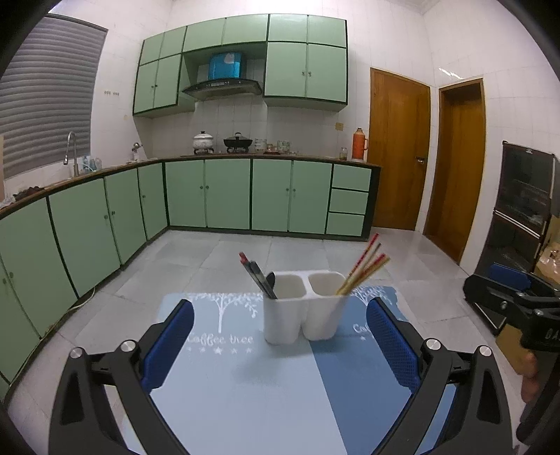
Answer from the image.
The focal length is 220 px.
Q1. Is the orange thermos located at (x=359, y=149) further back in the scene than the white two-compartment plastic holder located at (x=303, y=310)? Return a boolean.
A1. true

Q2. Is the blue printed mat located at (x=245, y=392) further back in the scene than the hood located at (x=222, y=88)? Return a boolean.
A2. false

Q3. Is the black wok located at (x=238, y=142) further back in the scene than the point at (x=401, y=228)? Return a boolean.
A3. false

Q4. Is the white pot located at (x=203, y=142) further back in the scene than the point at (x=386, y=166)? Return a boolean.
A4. false

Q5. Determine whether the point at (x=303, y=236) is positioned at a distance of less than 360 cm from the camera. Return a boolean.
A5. true

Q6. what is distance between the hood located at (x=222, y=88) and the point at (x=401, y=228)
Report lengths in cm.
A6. 272 cm

